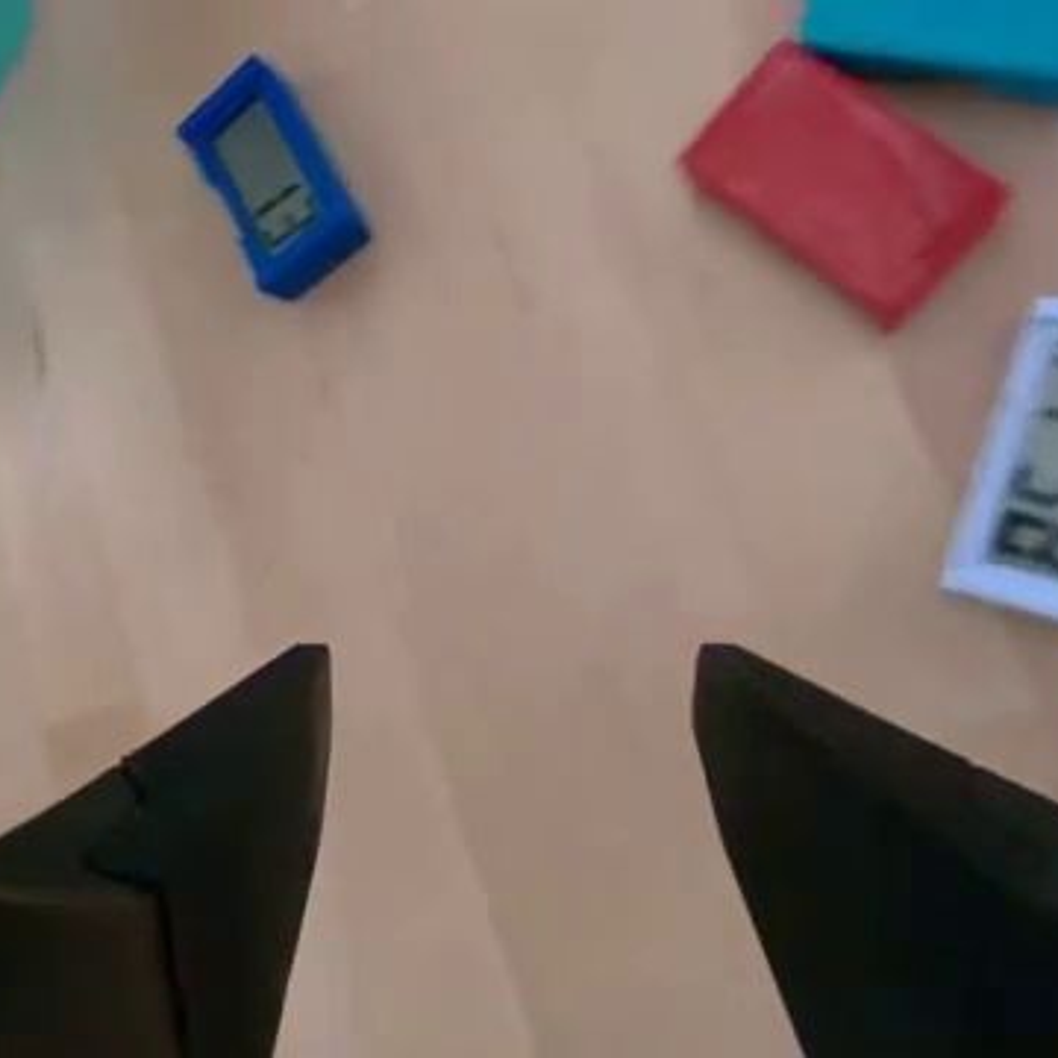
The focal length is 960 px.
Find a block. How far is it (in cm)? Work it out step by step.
Pixel: (856, 189)
Edges: (733, 98), (954, 263)
Span in the image = √((954 - 733)² + (263 - 98)²) = 276 px
Physical span ≈ 6.1 cm
Distance = focal length · physical span / span in the image = 960 · 6.1 / 276 = 21.2 cm
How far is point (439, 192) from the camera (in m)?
0.263
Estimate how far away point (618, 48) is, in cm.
24.3
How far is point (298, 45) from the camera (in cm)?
28.4
